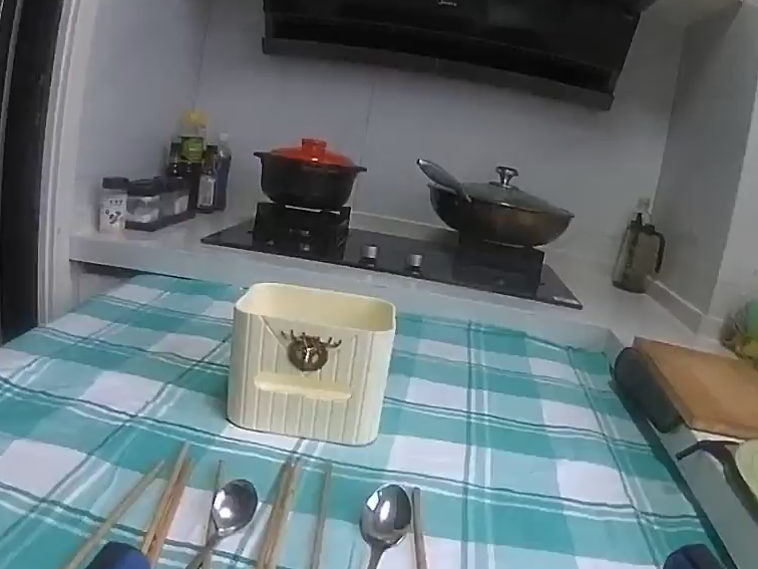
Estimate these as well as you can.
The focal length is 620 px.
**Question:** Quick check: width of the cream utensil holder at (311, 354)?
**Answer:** 6.1 inches

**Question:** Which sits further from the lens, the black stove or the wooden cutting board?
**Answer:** the black stove

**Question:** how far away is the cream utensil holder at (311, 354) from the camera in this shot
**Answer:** 23.2 inches

